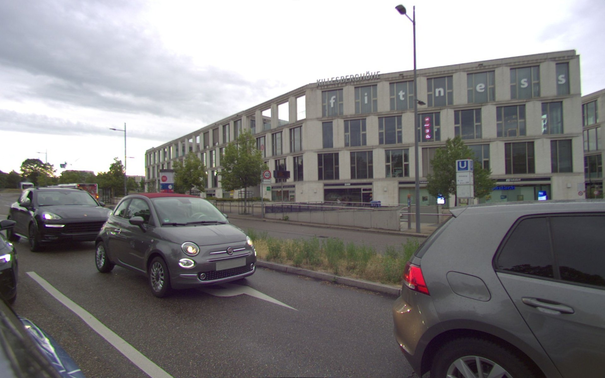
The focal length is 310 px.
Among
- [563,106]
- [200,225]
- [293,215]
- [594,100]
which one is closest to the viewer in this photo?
[200,225]

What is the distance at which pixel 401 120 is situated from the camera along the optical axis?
3767cm

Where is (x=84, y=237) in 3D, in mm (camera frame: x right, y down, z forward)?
(-5563, 1271, 8190)

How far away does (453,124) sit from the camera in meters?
35.7

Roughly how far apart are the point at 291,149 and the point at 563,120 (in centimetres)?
3078

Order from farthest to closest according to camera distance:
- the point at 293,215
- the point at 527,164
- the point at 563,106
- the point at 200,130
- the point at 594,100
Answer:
the point at 200,130, the point at 594,100, the point at 527,164, the point at 563,106, the point at 293,215

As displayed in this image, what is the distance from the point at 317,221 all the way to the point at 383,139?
23286mm

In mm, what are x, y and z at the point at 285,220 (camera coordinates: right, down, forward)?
(-755, 2002, 19718)

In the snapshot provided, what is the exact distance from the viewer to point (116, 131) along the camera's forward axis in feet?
128

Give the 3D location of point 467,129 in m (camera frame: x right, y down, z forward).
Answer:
(24.92, -8.26, 46.07)

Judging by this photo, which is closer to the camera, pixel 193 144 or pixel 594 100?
pixel 594 100

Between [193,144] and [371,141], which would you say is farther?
[193,144]

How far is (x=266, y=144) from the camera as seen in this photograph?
47732mm

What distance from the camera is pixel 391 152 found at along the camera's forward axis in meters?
38.0

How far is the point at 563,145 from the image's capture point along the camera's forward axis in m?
32.8

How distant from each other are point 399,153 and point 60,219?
36305 mm

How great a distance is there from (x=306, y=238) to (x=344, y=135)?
2900 cm

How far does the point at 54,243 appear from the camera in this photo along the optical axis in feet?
26.4

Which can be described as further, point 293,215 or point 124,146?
point 124,146

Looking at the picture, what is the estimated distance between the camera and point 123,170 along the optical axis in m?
45.0

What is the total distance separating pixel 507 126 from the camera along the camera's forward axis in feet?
140

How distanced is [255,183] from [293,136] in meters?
18.9

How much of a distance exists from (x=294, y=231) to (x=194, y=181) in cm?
1694
